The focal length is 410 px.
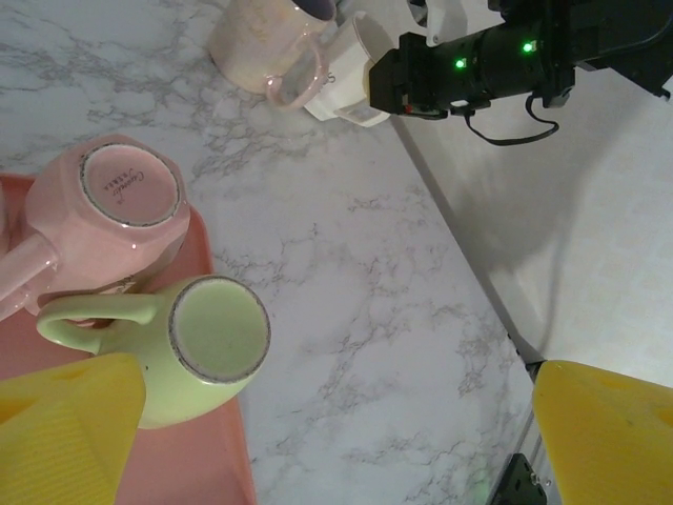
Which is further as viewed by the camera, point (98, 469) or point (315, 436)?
point (315, 436)

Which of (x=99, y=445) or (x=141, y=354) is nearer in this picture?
(x=99, y=445)

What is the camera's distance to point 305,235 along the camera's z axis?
1.404 ft

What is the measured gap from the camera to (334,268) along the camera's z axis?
1.436 ft

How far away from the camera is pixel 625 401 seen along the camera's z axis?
71 millimetres

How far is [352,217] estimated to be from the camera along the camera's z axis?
0.492 m

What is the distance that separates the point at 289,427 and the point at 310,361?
0.061 meters

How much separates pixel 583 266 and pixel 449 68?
0.423m

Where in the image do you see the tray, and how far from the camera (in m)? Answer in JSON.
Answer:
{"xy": [226, 463], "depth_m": 0.286}

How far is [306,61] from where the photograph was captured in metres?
0.405

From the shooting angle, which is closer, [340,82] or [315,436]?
[315,436]

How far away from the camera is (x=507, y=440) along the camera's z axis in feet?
1.720

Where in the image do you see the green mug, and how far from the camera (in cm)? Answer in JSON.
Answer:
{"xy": [205, 346], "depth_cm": 20.3}

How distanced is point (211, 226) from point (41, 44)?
0.190 metres

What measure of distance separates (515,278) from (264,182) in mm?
469

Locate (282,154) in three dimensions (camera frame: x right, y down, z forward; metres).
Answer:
(-0.058, -0.106, 0.453)

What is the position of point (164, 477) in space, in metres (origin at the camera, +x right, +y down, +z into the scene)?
(-0.108, 0.143, 0.258)

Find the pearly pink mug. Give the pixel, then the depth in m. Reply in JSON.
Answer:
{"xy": [258, 47], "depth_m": 0.400}

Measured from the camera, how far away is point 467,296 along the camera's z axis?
596mm

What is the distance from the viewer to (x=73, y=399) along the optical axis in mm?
72

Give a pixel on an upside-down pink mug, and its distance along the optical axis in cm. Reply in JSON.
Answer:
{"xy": [110, 200], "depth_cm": 19.1}
